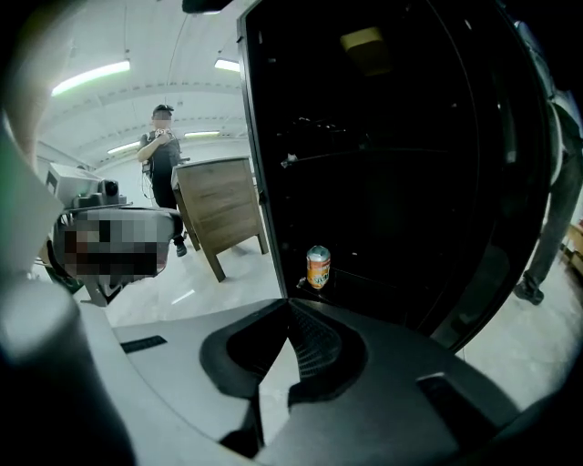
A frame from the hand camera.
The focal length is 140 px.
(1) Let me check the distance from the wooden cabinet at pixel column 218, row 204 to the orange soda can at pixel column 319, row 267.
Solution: 75.5 cm
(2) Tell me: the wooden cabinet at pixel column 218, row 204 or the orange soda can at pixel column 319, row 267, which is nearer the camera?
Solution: the orange soda can
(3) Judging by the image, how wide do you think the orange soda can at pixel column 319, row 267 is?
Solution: 6.5 cm
